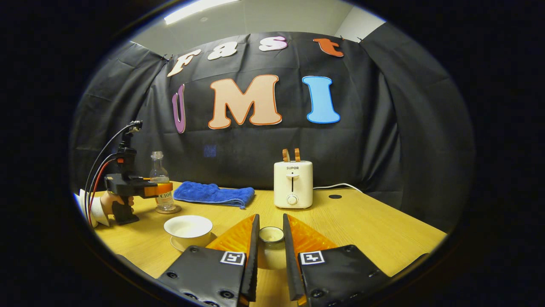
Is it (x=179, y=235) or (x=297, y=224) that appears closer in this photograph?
(x=297, y=224)

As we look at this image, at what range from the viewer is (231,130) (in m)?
0.67

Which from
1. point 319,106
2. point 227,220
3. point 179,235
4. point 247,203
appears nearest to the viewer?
point 179,235

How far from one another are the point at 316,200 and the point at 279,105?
52.0cm

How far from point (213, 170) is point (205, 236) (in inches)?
23.22

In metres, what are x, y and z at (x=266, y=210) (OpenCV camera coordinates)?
(-0.024, 0.202, 0.425)

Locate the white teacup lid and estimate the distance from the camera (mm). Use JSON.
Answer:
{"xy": [271, 235], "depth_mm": 113}

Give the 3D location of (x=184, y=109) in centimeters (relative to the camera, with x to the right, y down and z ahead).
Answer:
(-53.6, -32.5, 65.3)

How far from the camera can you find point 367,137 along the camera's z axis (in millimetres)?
552

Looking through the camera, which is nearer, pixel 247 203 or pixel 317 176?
pixel 247 203

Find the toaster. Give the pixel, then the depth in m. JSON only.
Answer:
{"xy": [293, 184], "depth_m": 0.410}

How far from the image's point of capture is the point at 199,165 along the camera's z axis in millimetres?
704

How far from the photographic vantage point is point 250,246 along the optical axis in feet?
0.26

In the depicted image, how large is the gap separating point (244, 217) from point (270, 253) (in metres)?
0.30

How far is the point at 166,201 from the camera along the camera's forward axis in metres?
0.29

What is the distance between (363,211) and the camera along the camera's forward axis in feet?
1.06

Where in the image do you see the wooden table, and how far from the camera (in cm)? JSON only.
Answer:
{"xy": [374, 230], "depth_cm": 20.2}

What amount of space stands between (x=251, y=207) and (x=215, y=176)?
36.6cm

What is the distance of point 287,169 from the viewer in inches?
16.36

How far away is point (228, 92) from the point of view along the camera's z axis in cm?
64.0
